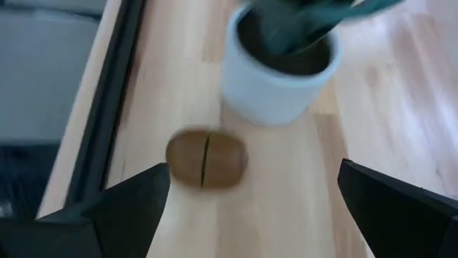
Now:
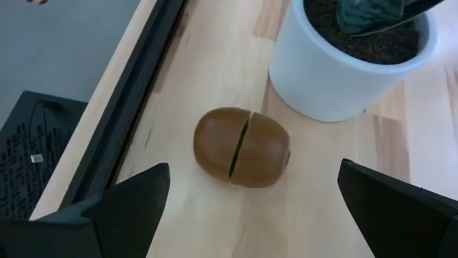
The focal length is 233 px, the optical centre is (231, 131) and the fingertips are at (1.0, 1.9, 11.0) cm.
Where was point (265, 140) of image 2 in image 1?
[227, 150]
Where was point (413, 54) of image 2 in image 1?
[327, 64]
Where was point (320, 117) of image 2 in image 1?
[270, 121]
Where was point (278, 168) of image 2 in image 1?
[240, 170]
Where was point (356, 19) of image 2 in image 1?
[278, 45]
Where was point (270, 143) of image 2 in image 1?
[231, 152]
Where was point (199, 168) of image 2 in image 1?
[175, 179]
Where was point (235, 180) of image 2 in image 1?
[206, 185]
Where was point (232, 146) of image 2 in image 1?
[200, 159]
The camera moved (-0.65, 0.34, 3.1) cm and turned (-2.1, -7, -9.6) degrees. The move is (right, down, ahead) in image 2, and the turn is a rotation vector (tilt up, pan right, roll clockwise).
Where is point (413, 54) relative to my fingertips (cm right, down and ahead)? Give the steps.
Match in image 1: (327, 64)
Lens distortion: small
Without the rotation = (327, 64) rotated by (2.1, 7, 9.6) degrees = (375, 71)
Parallax in x = 375 − 413 = -38 px
Pixels from centre = 375 − 231 = 144 px
Depth = (focal length × move right − pixels from centre × move ahead) ÷ parallax = (233 × (-0.65) − 144 × 3.1) ÷ (-38) = (-151.45 − 446.4) ÷ (-38) = -597.85 ÷ (-38) = 15.7 cm
Right of the camera ≈ 12.5 cm
Down from the camera ≈ -5.3 cm
Offset = (right, down, depth) − fingertips = (12.5, -5.3, 15.7) − (1.0, 1.9, 11.0) = (11.5, -7.2, 4.7) cm
Would the fingertips close on that exact spot? no
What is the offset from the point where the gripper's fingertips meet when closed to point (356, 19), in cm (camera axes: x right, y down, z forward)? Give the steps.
Match in image 1: (278, 45)
Lens distortion: small
Without the rotation = (278, 45) rotated by (2.1, 7, 9.6) degrees = (325, 44)
Parallax in x = 325 − 356 = -31 px
Pixels from centre = 325 − 231 = 94 px
Depth = (focal length × move right − pixels from centre × move ahead) ÷ parallax = (233 × (-0.65) − 94 × 3.1) ÷ (-31) = (-151.45 − 291.4) ÷ (-31) = -442.85 ÷ (-31) = 14.3 cm
Right of the camera = (x − centre x) × depth ÷ focal length = (356 − 231) × 14.3 ÷ 233 = 7.7 cm
Down from the camera = (y − centre y) × depth ÷ focal length = (19 − 131) × 14.3 ÷ 233 = -6.9 cm
Offset = (right, down, depth) − fingertips = (7.7, -6.9, 14.3) − (1.0, 1.9, 11.0) = (6.7, -8.8, 3.3) cm
Would the fingertips close on that exact spot? no
